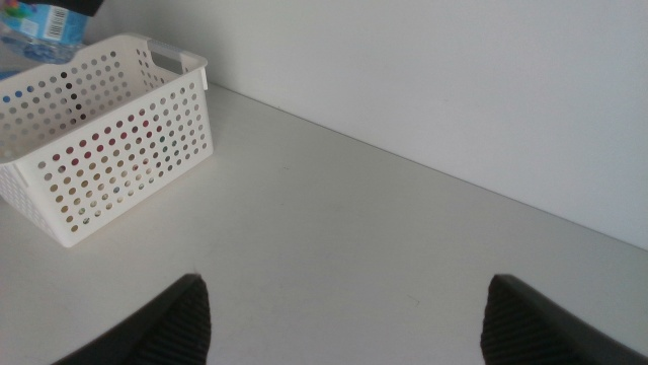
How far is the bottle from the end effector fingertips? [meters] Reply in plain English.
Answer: Looks like 0.405 m.
